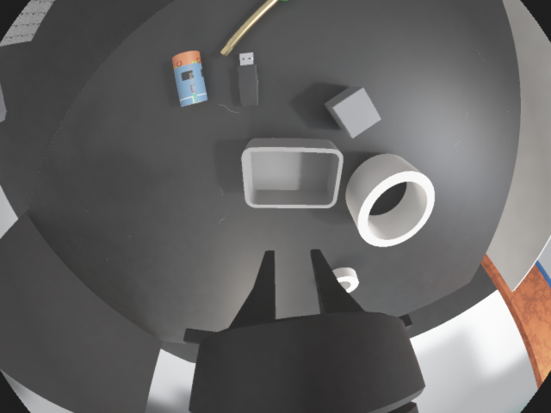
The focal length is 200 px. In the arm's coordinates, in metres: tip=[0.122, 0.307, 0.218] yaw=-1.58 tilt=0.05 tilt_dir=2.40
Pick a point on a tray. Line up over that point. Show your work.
Tray: at (291, 173)
Where the gripper would land: (286, 168)
Gap right in the image ≈ 0.005 m
Gap up in the image ≈ -0.006 m
Image right, in the arm's axes = (cos(yaw), sin(yaw)) = (cos(-1.58), sin(-1.58)) = (-0.009, -1.000)
Image up, in the arm's axes = (-sin(yaw), cos(yaw)) = (1.000, -0.009)
Move = gap right · image right + gap up · image up = 0.005 · (-0.009, -1.000) + (-0.006) · (1.000, -0.009) = (-0.006, -0.005) m
Target = tip + move = (0.122, 0.307) + (-0.006, -0.005) = (0.116, 0.302) m
Distance to move = √((-0.006)² + (-0.005)²) = 0.008 m
Lined up before the move (within 0.02 m)? 0.008 < 0.02, so yes
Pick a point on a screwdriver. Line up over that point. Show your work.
Screwdriver: at (248, 26)
Where the gripper would land: (286, 168)
Gap right in the image ≈ -0.033 m
Gap up in the image ≈ 0.144 m
Image right, in the arm's axes = (cos(yaw), sin(yaw)) = (cos(-1.58), sin(-1.58)) = (-0.009, -1.000)
Image up, in the arm's axes = (-sin(yaw), cos(yaw)) = (1.000, -0.009)
Move = gap right · image right + gap up · image up = -0.033 · (-0.009, -1.000) + 0.144 · (1.000, -0.009) = (0.144, 0.032) m
Target = tip + move = (0.122, 0.307) + (0.144, 0.032) = (0.266, 0.339) m
Distance to move = √(0.144² + 0.032²) = 0.148 m
Lined up before the move (within 0.02 m)? 0.148 ≥ 0.02, so no
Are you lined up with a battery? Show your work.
Battery: at (189, 77)
Where the gripper would land: (286, 168)
Gap right in the image ≈ -0.084 m
Gap up in the image ≈ 0.099 m
Image right, in the arm's axes = (cos(yaw), sin(yaw)) = (cos(-1.58), sin(-1.58)) = (-0.009, -1.000)
Image up, in the arm's axes = (-sin(yaw), cos(yaw)) = (1.000, -0.009)
Move = gap right · image right + gap up · image up = -0.084 · (-0.009, -1.000) + 0.099 · (1.000, -0.009) = (0.100, 0.083) m
Target = tip + move = (0.122, 0.307) + (0.100, 0.083) = (0.222, 0.390) m
Distance to move = √(0.100² + 0.083²) = 0.130 m
Lined up (within 0.02 m)? 0.130 ≥ 0.02, so no
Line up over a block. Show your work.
Block: at (353, 111)
Where the gripper would land: (286, 168)
Gap right in the image ≈ 0.054 m
Gap up in the image ≈ 0.067 m
Image right, in the arm's axes = (cos(yaw), sin(yaw)) = (cos(-1.58), sin(-1.58)) = (-0.009, -1.000)
Image up, in the arm's axes = (-sin(yaw), cos(yaw)) = (1.000, -0.009)
Move = gap right · image right + gap up · image up = 0.054 · (-0.009, -1.000) + 0.067 · (1.000, -0.009) = (0.067, -0.055) m
Target = tip + move = (0.122, 0.307) + (0.067, -0.055) = (0.189, 0.252) m
Distance to move = √(0.067² + (-0.055)²) = 0.087 m
Lined up before the move (within 0.02 m)? 0.087 ≥ 0.02, so no
